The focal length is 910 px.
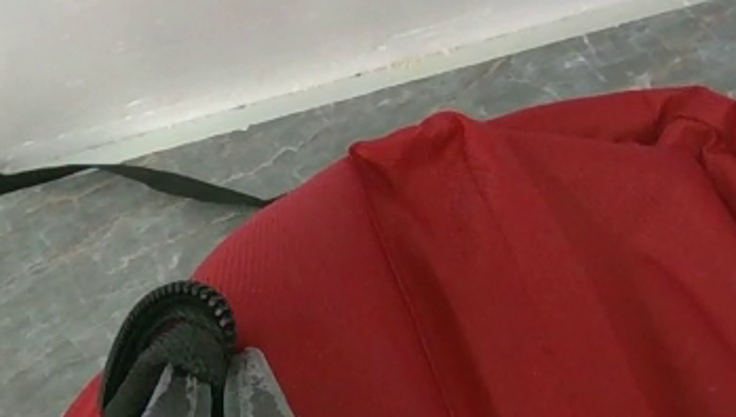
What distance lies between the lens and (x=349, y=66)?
0.590m

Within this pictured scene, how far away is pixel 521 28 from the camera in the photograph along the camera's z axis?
0.587 m

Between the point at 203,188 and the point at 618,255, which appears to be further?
the point at 203,188

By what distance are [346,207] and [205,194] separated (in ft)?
0.439

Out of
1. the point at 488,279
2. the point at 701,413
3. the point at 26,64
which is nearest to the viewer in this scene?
the point at 701,413

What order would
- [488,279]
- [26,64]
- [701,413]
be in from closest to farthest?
[701,413] < [488,279] < [26,64]

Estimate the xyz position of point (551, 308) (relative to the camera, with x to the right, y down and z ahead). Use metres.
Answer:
(0.080, 0.045, 0.418)

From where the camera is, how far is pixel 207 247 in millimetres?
537

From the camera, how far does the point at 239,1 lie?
1.759 feet

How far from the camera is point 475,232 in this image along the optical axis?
44.5cm

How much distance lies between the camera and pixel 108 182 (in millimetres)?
575

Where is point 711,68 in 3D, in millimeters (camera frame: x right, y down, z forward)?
(190, -78, 550)

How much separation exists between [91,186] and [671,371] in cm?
36.1

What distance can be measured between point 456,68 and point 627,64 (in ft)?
0.318

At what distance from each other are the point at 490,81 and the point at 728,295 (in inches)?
8.13

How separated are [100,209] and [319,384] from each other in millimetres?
228

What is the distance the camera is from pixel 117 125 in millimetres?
591

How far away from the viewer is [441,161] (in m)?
0.476

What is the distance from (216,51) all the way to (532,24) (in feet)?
0.639

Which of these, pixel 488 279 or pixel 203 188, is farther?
pixel 203 188

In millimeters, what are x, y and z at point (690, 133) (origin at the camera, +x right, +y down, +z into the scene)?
(151, -35, 464)

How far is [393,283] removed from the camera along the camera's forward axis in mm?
433
